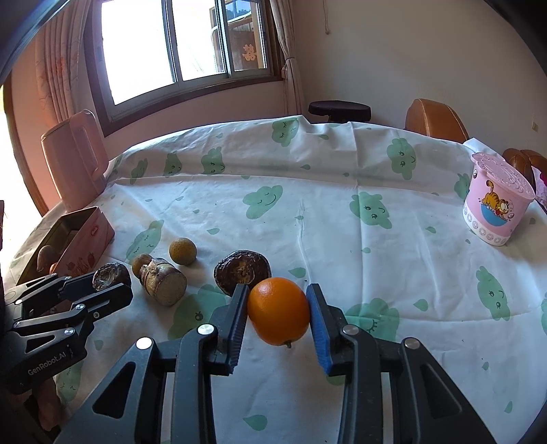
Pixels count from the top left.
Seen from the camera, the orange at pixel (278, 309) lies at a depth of 97 millimetres.
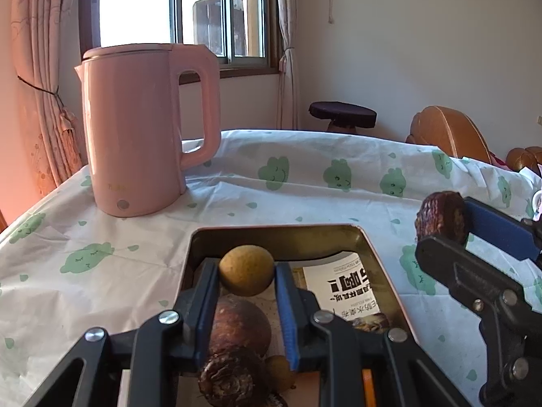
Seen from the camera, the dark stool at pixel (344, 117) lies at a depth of 1784 millimetres.
